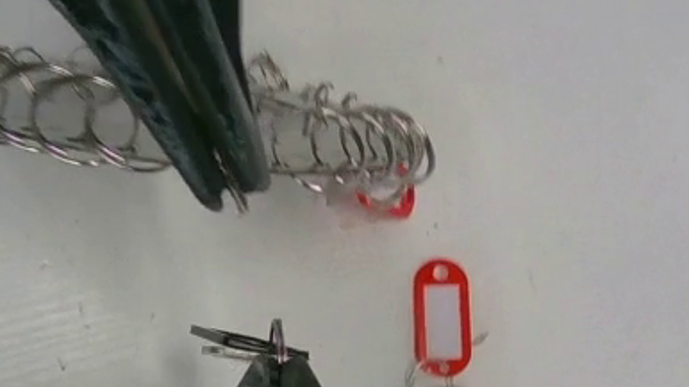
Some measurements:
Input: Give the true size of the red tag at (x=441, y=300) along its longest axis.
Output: 4.9 centimeters
